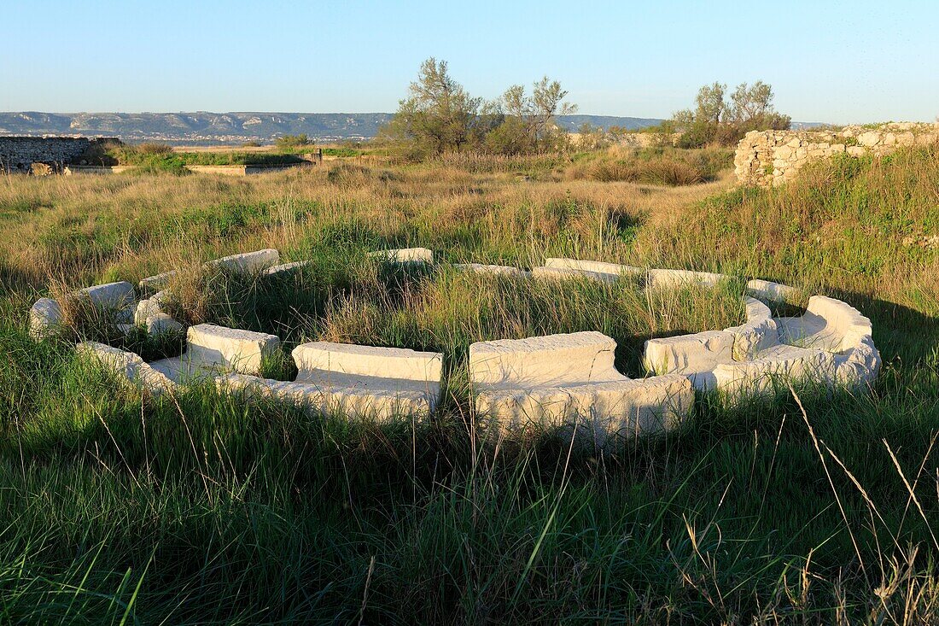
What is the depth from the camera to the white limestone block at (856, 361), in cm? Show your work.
Opposite edges: (865, 336), (865, 385)
Physical span across the view ~ 29.9 cm
Span in pixels = 385 - 336 = 49 px
Focal length ~ 690 px
Depth = focal length * physical span / span in pixels = 690 * 29.9 / 49 = 421.0 cm
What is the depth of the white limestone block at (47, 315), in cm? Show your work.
Opposite edges: (42, 297), (42, 338)
Physical span across the view ~ 28.5 cm
Span in pixels = 338 - 297 = 41 px
Depth = focal length * physical span / span in pixels = 690 * 28.5 / 41 = 479.6 cm
